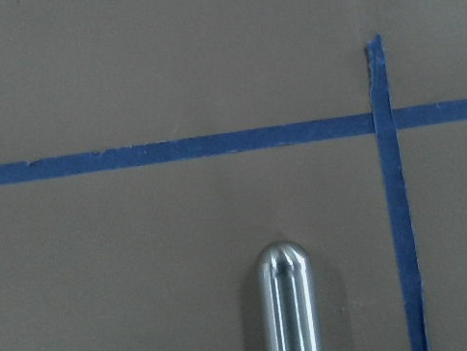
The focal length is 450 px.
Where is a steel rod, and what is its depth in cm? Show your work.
Location: (290, 311)
Edges: (263, 314), (316, 308)
Apparent size = sqrt((316 - 263)**2 + (314 - 308)**2) = 53 px
True size ~ 2.4 cm
Distance = focal length * true size / apparent size = 450 * 2.4 / 53 = 20.4 cm
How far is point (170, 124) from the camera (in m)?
0.210
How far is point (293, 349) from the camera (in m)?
0.199
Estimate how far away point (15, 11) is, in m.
0.214
